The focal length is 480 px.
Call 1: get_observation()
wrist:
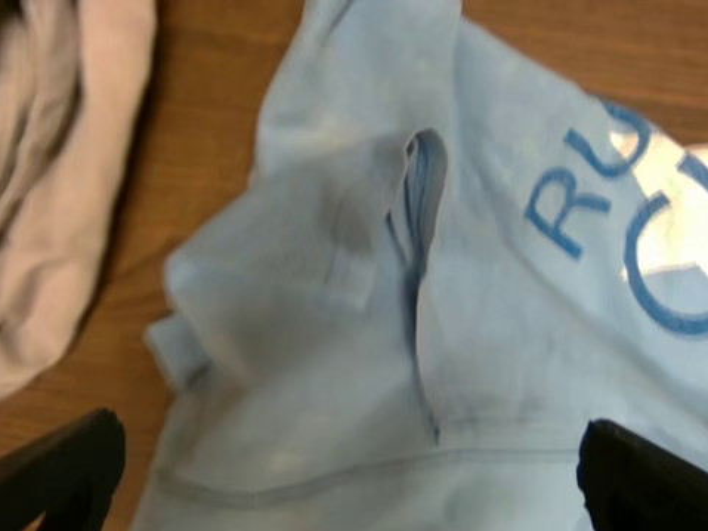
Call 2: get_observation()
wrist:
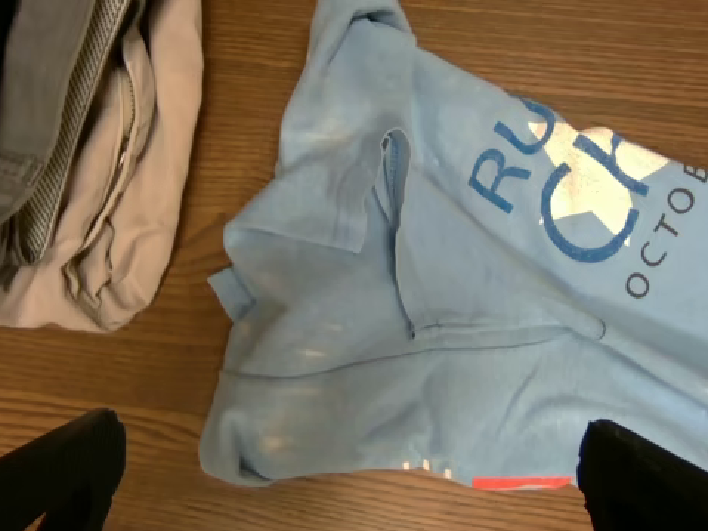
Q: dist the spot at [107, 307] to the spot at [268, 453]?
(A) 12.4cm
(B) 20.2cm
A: A
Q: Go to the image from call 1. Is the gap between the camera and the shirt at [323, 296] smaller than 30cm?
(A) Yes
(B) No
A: A
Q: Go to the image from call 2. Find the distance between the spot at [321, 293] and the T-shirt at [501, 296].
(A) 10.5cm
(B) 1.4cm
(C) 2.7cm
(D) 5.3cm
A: A
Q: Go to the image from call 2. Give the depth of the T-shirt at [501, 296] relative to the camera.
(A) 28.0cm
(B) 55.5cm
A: A
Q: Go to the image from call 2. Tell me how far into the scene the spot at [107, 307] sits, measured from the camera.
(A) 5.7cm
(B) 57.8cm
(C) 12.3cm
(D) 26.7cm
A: D
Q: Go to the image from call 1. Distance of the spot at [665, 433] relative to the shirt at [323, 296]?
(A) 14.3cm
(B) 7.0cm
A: A
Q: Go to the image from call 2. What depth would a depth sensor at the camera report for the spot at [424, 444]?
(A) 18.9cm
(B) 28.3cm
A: B
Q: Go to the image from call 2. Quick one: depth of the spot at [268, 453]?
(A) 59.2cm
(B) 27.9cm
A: B
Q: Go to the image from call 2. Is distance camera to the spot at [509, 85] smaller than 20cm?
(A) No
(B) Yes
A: A
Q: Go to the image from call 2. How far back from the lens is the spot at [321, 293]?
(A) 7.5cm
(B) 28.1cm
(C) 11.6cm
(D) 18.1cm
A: B
